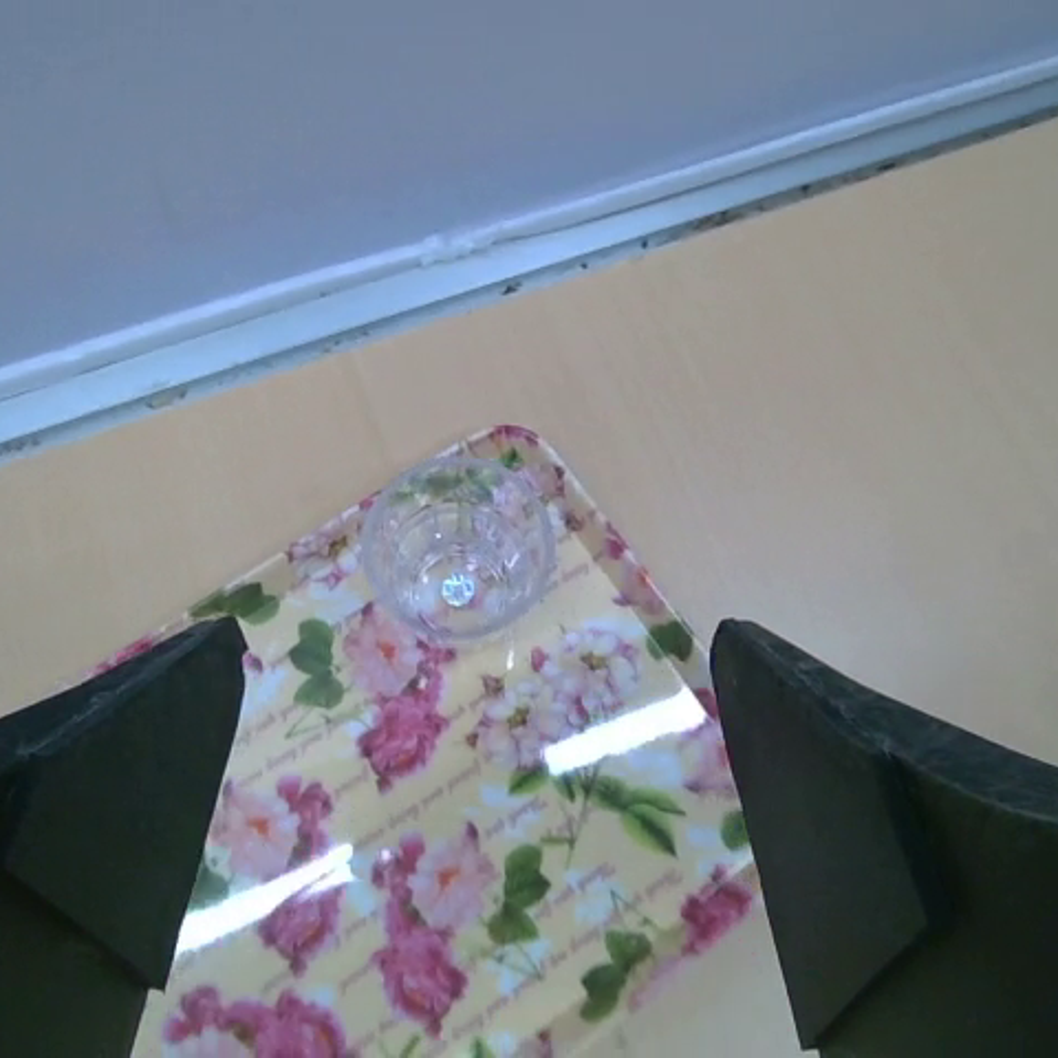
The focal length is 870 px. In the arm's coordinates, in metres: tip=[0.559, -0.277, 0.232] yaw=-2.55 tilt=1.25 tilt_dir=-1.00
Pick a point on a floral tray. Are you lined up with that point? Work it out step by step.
Floral tray: at (477, 847)
Where the gripper would land if it went straight down: (466, 763)
Offset right in the picture ~ 0.005 m
Offset up in the picture ~ -0.031 m
Picture right, in the arm's axes = (cos(yaw), sin(yaw)) = (cos(-2.55), sin(-2.55)) = (-0.830, -0.558)
Picture up, in the arm's axes = (-sin(yaw), cos(yaw)) = (0.558, -0.830)
Move = offset right * picture right + offset up * picture up = 0.005 * (-0.830, -0.558) + (-0.031) * (0.558, -0.830) = (-0.021, 0.023) m
Goal = tip + move = (0.559, -0.277) + (-0.021, 0.023) = (0.538, -0.254) m
Length of the move = sqrt((-0.021)**2 + 0.023**2) = 0.031 m
Lined up (within 0.02 m)? 0.031 >= 0.02, so no
